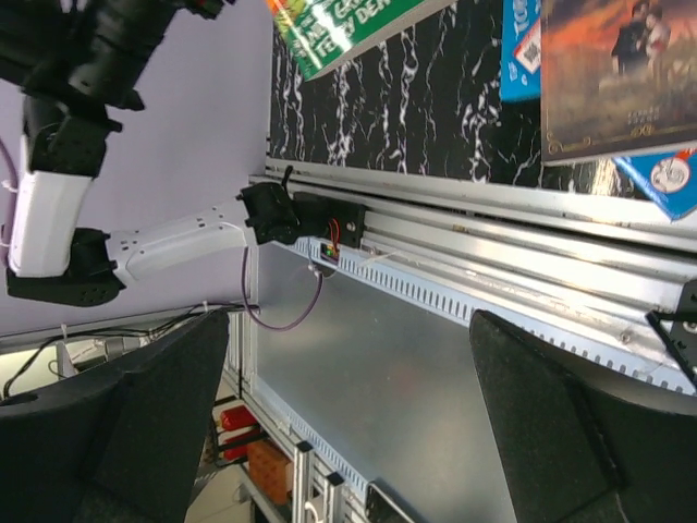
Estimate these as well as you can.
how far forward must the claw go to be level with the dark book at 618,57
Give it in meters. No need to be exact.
0.21 m
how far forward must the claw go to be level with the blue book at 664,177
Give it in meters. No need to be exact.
0.16 m
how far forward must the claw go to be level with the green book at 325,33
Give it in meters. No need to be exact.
0.24 m
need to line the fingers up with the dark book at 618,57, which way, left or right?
right
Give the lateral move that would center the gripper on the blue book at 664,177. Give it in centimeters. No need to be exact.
right: 22 cm
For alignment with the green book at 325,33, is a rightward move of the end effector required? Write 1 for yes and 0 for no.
0
